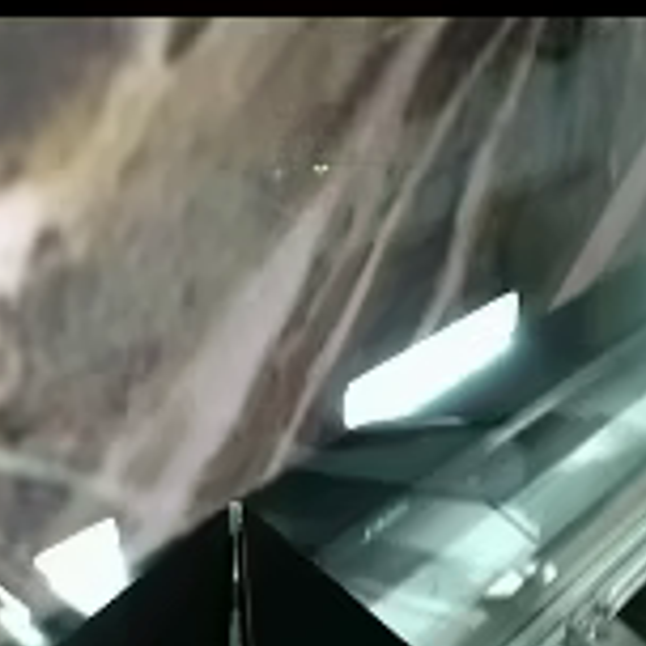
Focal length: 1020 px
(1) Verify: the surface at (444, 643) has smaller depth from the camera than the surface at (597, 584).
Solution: Yes.
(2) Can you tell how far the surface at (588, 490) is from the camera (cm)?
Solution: The surface at (588, 490) sits about 53.5 cm away.
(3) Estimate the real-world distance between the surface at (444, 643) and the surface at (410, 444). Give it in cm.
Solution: Straight line: 11.9 cm.
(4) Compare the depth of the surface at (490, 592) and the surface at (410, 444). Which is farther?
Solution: The farther one is the surface at (490, 592).
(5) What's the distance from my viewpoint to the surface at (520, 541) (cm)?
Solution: Its depth is about 49.3 cm.
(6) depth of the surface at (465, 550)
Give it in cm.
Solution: It's 45.5 cm away.
